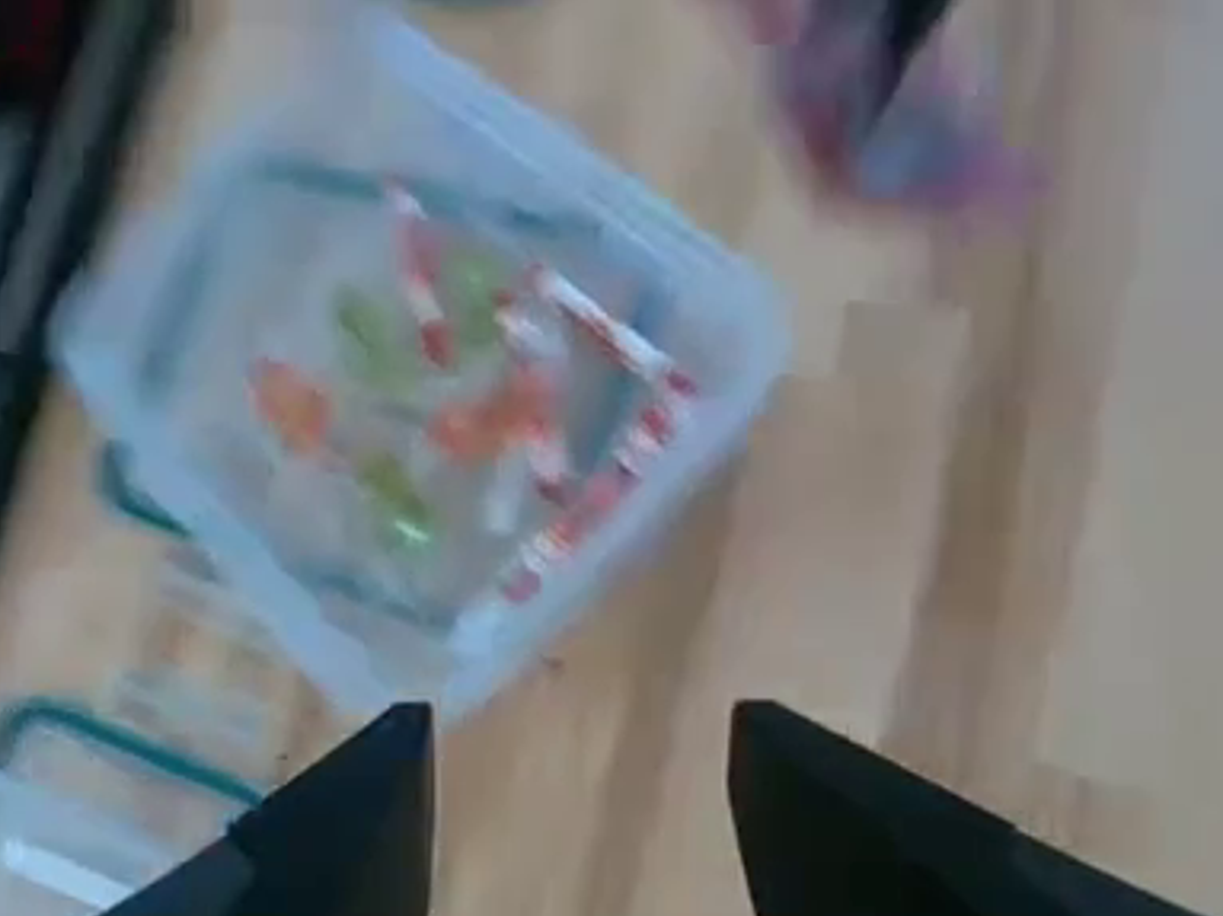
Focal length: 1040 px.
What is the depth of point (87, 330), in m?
0.41
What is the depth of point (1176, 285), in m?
0.34
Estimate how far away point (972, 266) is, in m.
0.37
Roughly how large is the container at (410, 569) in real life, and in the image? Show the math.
Actual span ≈ 18.9 cm
Edge pixels: (209, 561), (606, 164)
Span in pixels = √((606 − 209)² + (561 − 164)²) = 561 px
